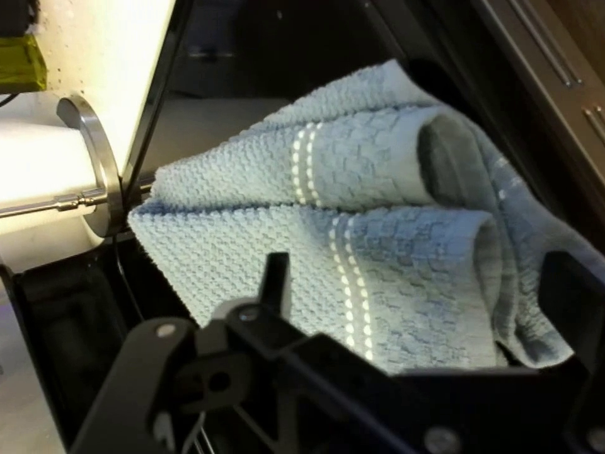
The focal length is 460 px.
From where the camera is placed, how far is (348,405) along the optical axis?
3.15 inches

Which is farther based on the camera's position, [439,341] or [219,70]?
[219,70]

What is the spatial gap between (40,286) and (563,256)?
0.637 metres

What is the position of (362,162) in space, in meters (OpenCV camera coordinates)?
(0.023, -0.025, 0.176)

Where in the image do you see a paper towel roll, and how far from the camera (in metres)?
[1, 170], 0.479 metres

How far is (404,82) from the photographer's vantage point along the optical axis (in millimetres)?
171

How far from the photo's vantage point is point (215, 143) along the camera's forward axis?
0.333 m

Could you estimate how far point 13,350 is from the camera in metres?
0.525

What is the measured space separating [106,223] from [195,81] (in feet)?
0.904

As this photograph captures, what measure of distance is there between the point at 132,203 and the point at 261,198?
34.0cm

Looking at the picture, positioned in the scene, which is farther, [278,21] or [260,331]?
[278,21]

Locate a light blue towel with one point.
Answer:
[406,283]

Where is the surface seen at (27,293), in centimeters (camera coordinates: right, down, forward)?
(-34.6, 8.4, 60.8)

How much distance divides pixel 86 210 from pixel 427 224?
19.64 inches

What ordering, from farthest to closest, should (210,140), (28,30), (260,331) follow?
(28,30) > (210,140) > (260,331)

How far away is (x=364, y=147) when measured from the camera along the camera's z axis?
17.4 centimetres

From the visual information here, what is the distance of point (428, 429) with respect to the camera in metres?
0.071

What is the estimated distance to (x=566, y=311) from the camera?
140 mm

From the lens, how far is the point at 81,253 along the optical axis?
0.659 meters
